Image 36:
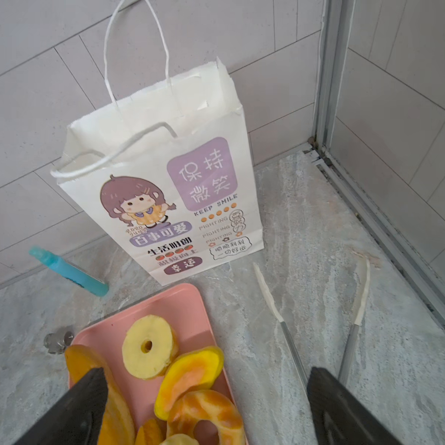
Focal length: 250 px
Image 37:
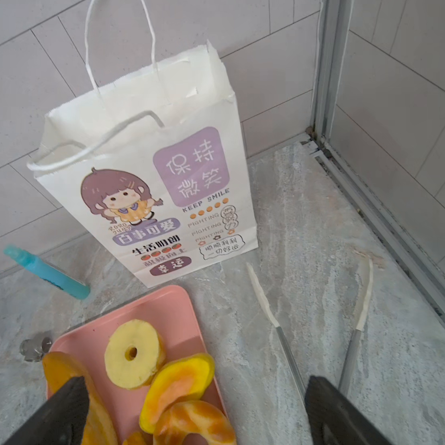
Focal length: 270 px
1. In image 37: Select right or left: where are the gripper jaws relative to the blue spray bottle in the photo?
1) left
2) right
2) right
